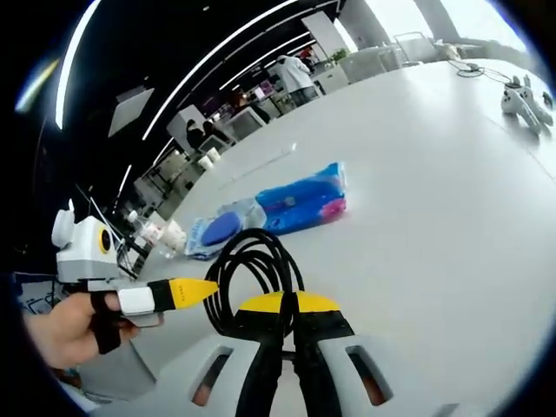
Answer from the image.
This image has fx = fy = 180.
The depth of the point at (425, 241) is 133 mm.
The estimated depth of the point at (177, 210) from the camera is 822 mm.
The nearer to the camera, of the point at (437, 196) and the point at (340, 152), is the point at (437, 196).
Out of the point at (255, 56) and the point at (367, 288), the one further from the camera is the point at (255, 56).
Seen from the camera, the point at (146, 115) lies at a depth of 2975 mm.
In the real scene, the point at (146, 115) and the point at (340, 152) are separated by 4895 mm, point to point.
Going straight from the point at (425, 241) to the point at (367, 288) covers 70 mm.
